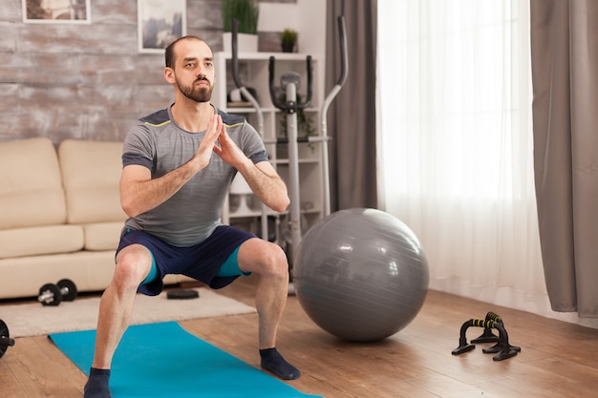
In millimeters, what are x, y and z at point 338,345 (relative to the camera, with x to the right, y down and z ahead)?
(169, 626, 3652)

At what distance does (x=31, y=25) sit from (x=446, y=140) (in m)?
2.95

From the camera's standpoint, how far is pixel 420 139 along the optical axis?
16.5 ft

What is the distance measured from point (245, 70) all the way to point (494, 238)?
105 inches

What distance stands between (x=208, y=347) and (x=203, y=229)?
705 millimetres

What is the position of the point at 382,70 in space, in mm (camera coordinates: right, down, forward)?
(527, -814, 5418)

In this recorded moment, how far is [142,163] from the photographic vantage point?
9.95ft

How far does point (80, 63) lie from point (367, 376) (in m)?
3.66

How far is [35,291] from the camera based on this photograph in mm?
5016

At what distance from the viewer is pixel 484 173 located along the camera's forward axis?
179 inches

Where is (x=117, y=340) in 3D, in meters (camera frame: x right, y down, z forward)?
(-0.62, 0.49, 2.96)

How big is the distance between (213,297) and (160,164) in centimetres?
195

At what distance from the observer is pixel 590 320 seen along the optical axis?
3961mm

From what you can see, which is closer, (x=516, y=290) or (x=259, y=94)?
(x=516, y=290)

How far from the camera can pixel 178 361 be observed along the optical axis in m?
3.47

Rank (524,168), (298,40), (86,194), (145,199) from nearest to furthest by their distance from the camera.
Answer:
(145,199) < (524,168) < (86,194) < (298,40)

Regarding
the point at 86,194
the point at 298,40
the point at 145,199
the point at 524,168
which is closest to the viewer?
the point at 145,199

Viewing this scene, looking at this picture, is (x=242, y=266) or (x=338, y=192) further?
(x=338, y=192)

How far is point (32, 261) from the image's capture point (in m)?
5.02

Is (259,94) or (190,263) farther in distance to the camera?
(259,94)

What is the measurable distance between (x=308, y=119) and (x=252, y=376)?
331cm

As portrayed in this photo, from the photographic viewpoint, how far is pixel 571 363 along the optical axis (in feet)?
10.8

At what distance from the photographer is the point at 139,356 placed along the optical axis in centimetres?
355
